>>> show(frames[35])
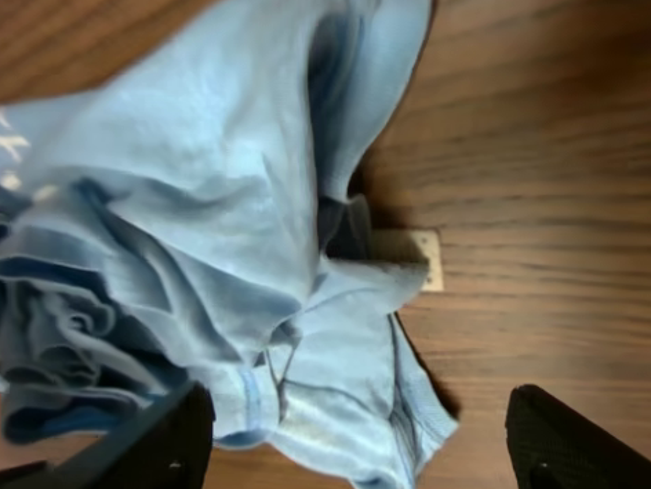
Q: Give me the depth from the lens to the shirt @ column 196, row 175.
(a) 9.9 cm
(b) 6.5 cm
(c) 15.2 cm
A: c
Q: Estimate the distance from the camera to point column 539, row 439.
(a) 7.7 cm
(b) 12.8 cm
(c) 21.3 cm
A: a
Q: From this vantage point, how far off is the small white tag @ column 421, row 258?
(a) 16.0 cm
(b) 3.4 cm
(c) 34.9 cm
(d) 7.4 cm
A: a
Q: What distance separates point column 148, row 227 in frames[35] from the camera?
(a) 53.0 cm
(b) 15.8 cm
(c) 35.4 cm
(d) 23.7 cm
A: b
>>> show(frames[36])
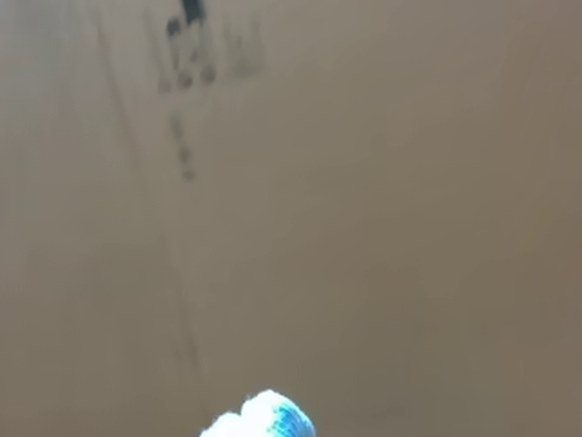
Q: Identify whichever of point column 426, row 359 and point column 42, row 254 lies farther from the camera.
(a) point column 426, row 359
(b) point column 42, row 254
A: a
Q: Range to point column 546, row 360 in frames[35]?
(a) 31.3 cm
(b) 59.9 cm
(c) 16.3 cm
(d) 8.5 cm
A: c
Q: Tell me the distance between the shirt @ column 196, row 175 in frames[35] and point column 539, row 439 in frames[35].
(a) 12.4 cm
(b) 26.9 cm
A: a
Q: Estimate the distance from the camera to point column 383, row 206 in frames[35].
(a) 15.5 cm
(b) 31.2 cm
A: a
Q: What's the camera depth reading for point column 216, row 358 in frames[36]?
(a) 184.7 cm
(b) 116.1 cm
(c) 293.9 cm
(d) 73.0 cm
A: d
